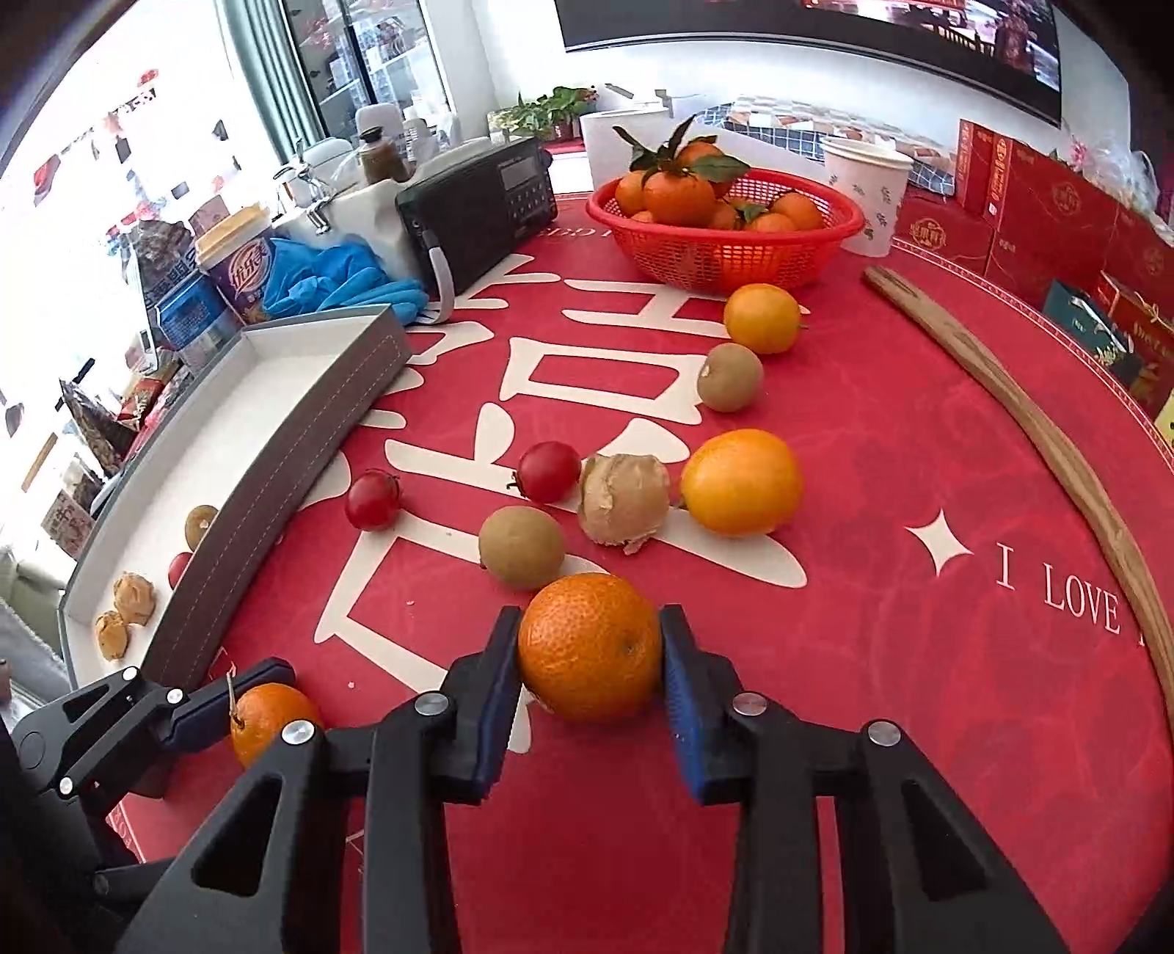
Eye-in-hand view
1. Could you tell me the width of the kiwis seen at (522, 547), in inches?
Approximately 1.1in.
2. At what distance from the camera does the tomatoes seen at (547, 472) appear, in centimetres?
Approximately 15.1cm.
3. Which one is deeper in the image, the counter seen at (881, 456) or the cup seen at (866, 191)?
The cup.
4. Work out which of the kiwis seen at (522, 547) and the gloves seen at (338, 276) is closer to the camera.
The kiwis.
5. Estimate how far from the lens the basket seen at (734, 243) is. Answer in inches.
Approximately 7.0in.
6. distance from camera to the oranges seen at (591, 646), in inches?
Approximately 3.7in.
